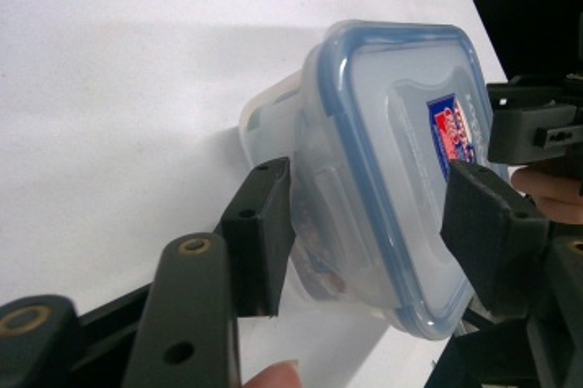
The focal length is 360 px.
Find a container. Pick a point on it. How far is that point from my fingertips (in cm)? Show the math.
Where the fingertips would meet: pixel (377, 202), depth ≈ 11.2 cm
Container: pixel (380, 112), depth ≈ 10.0 cm
Forward = object depth - fingertip depth = 10.0 - 11.2 = -1.2 cm
Right of the fingertips ≈ 0.0 cm
Down from the fingertips ≈ -2.6 cm
Distance = √(forward² + right² + down²) = √((-1.2)² + 0.0² + (-2.6)²) = 2.9 cm
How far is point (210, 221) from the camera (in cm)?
11.3
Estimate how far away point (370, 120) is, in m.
0.092
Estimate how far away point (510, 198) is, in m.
0.080
